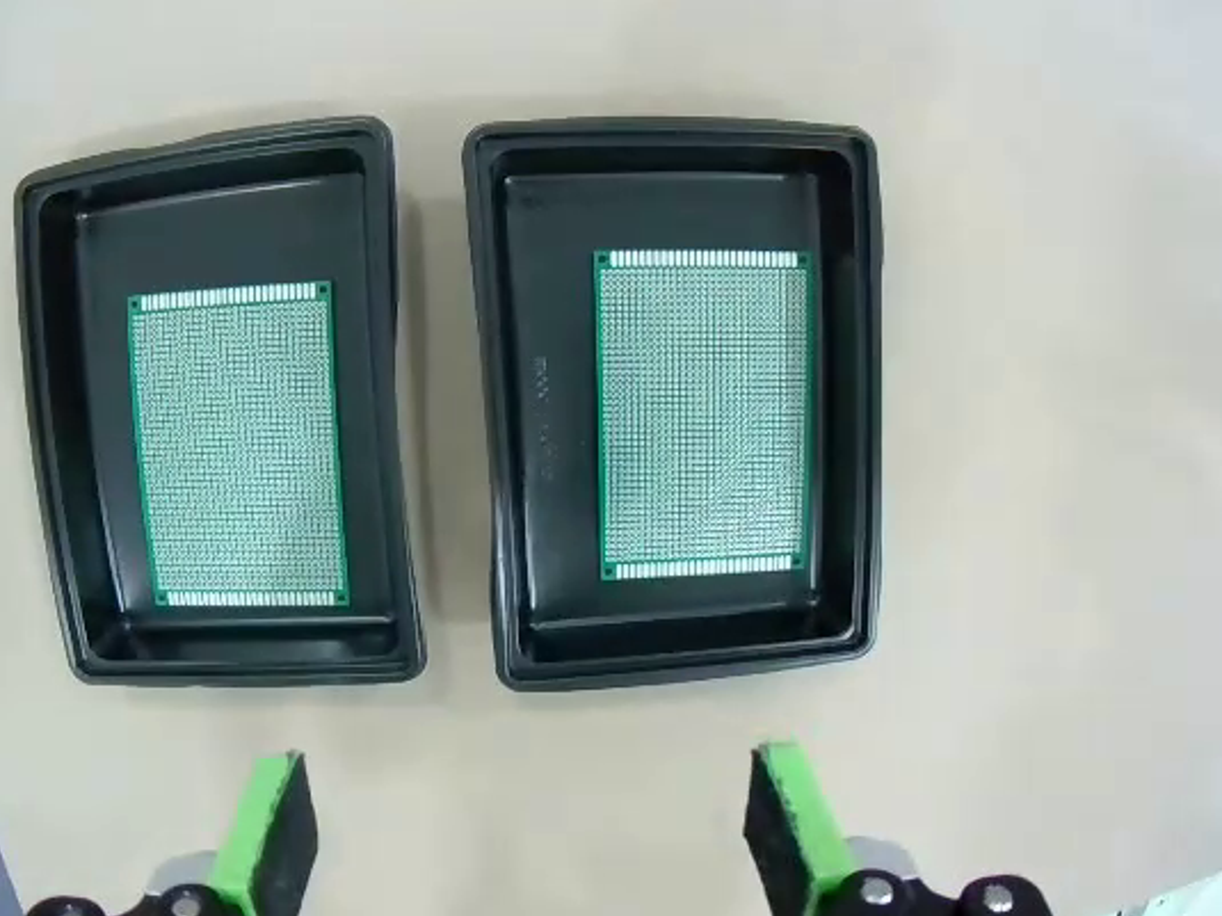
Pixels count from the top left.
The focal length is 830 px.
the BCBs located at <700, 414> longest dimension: 4.7 inches
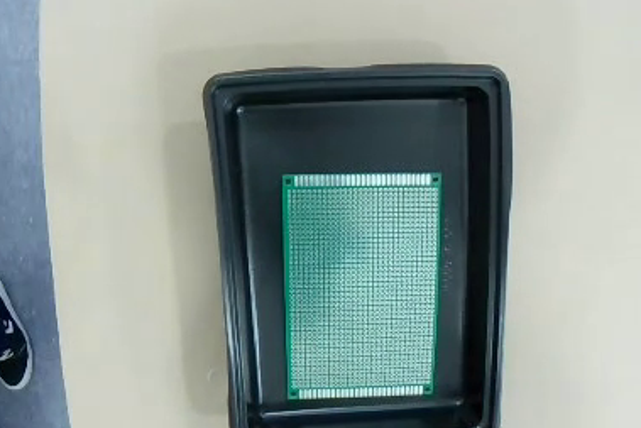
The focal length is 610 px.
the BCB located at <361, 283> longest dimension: 4.7 inches
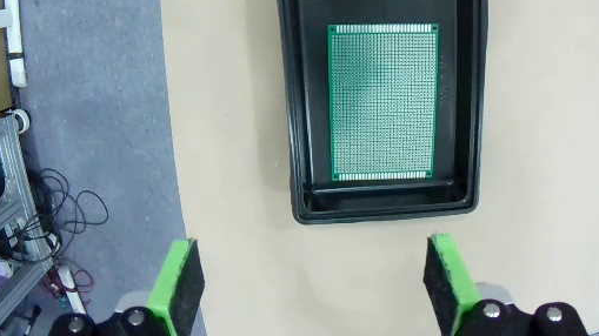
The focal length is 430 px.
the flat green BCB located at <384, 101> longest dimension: 4.7 inches
